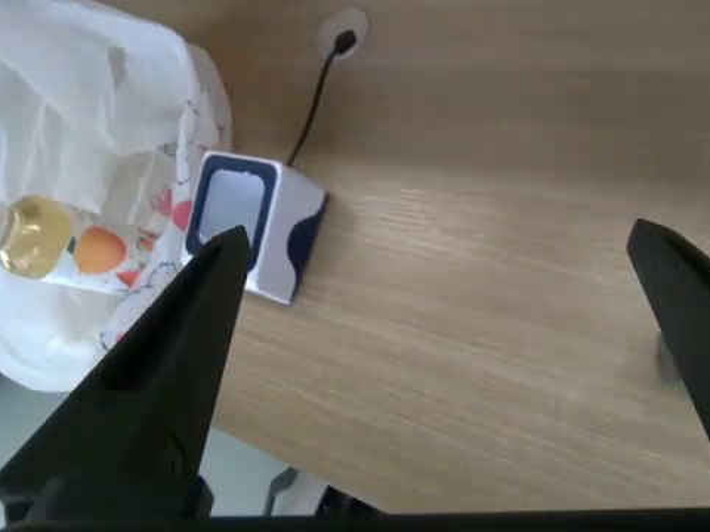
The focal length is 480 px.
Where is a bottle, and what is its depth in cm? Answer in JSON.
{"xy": [61, 246], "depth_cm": 39.5}
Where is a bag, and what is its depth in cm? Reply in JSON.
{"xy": [70, 105], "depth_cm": 46.0}
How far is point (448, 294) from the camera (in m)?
0.352
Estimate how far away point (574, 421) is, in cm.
29.9
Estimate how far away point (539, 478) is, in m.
0.299
